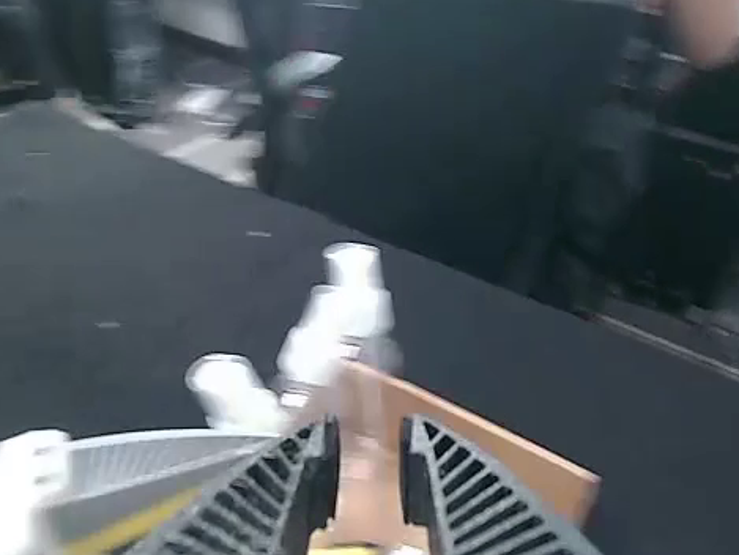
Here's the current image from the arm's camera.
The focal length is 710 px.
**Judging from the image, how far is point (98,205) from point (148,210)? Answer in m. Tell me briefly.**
distance from point (98,205) to point (148,210) is roughly 0.039 m

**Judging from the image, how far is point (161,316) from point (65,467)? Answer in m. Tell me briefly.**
distance from point (161,316) to point (65,467) is roughly 0.293 m

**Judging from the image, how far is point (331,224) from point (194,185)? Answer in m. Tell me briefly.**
distance from point (331,224) to point (194,185) is roughly 0.124 m

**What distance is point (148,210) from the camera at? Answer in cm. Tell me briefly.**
Point (148,210) is at a depth of 56.9 cm.

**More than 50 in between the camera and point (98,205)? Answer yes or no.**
no

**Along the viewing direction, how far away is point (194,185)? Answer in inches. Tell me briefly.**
The range from the camera to point (194,185) is 23.7 in.

